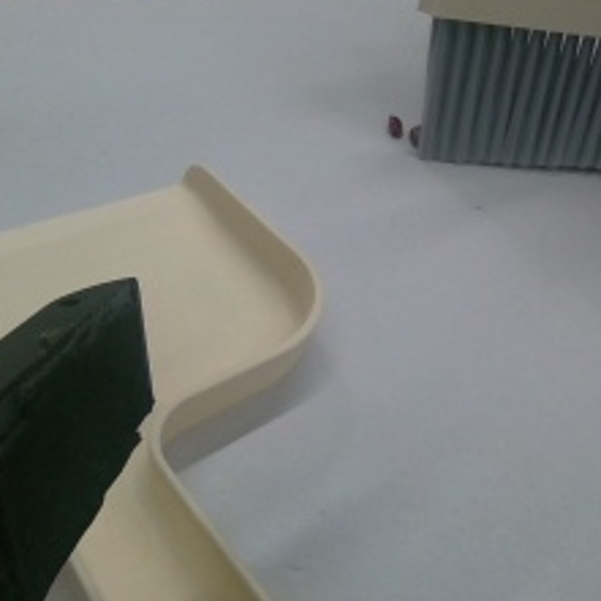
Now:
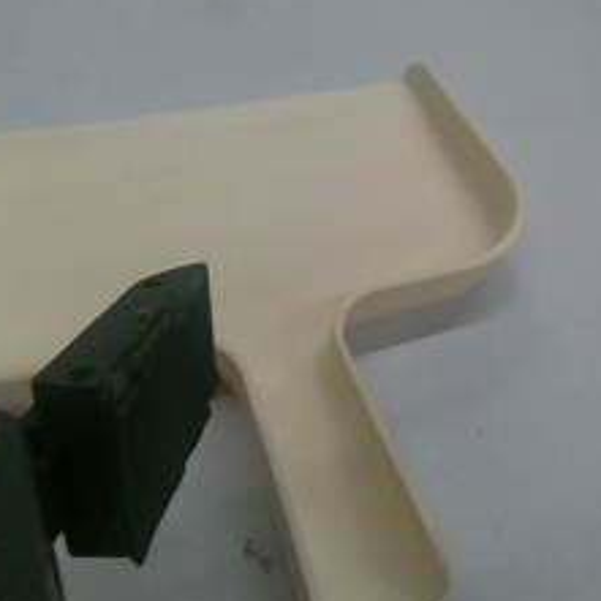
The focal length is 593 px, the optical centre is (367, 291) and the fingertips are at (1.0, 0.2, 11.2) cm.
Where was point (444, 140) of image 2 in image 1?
[234, 234]
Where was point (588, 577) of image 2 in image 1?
out of view
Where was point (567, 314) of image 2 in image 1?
[382, 376]
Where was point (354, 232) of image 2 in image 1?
[158, 341]
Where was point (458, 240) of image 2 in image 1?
[266, 328]
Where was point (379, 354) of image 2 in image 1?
[204, 462]
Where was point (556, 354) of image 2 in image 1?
[380, 418]
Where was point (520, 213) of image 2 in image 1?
[318, 291]
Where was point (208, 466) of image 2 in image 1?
out of view
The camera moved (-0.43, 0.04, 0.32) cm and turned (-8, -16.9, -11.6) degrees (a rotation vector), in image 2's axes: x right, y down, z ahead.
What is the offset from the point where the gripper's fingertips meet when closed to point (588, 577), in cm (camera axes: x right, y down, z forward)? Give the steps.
Same point in image 1: out of view, so can't triangulate
Depth by eye ≈ 13.5 cm
Right of the camera = (x − centre x) × depth ÷ focal length = (588 − 367) × 13.5 ÷ 593 = 5.0 cm
Down from the camera = (y − centre y) × depth ÷ focal length = (577 − 291) × 13.5 ÷ 593 = 6.5 cm
Offset = (right, down, depth) − fingertips = (5.0, 6.5, 13.5) − (1.0, 0.2, 11.2) = (4.0, 6.3, 2.3) cm
Between the fingers? no
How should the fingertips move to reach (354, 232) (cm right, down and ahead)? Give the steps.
Same point in image 1: (158, 341)
Lens distortion: small, but the shift is too small to rely on once the turn is undone
Depth by eye ≈ 18.7 cm
Right of the camera = (x − centre x) × depth ÷ focal length = (354 − 367) × 18.7 ÷ 593 = -0.4 cm
Down from the camera = (y − centre y) × depth ÷ focal length = (232 − 291) × 18.7 ÷ 593 = -1.9 cm
Offset = (right, down, depth) − fingertips = (-0.4, -1.9, 18.7) − (1.0, 0.2, 11.2) = (-1.4, -2.1, 7.5) cm
Between the fingers? no
